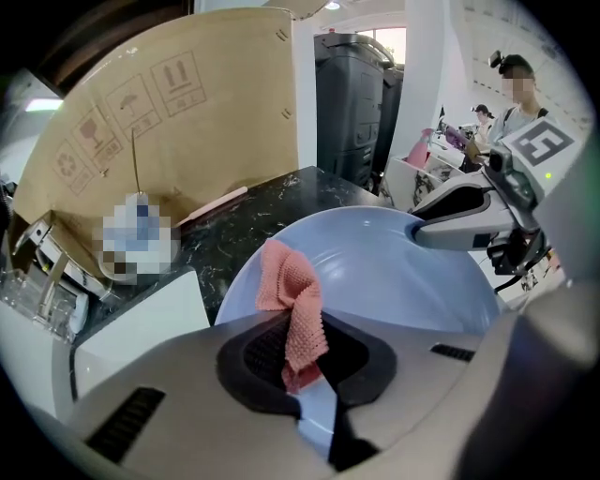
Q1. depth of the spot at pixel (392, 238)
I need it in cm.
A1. The camera is 15.2 cm from the spot at pixel (392, 238).

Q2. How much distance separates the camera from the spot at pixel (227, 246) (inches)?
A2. Roughly 6.8 in from the viewpoint.

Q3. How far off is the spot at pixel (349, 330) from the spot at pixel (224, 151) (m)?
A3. It comes to 0.260 m.

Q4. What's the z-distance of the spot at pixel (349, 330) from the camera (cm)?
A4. Roughly 6.2 cm from the viewpoint.

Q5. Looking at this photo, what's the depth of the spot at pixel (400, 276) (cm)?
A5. Around 13.5 cm.

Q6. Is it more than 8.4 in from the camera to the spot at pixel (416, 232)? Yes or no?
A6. No

